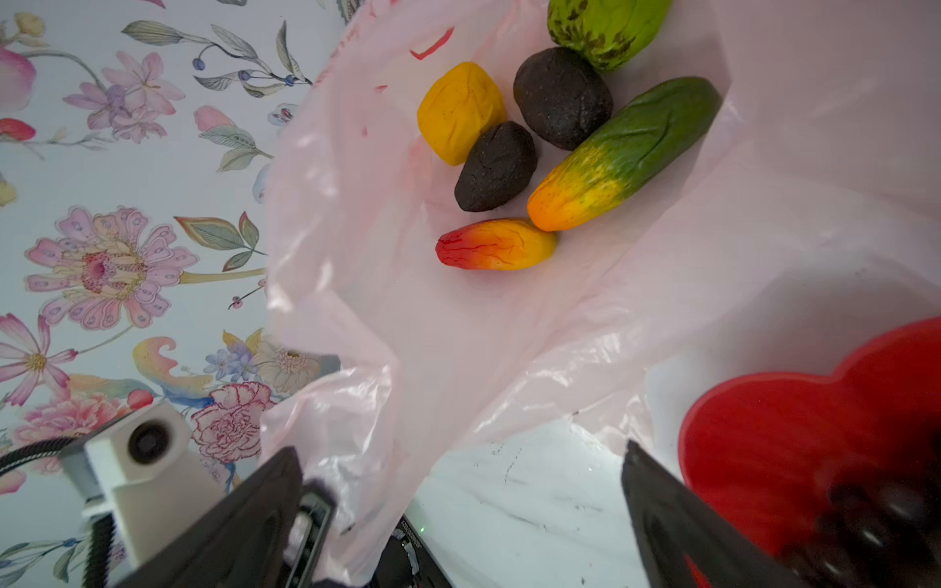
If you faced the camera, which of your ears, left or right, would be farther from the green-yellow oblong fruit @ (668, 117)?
right
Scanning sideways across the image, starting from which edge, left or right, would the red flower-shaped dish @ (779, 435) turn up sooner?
right
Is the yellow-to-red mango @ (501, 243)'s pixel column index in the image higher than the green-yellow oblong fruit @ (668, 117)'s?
no
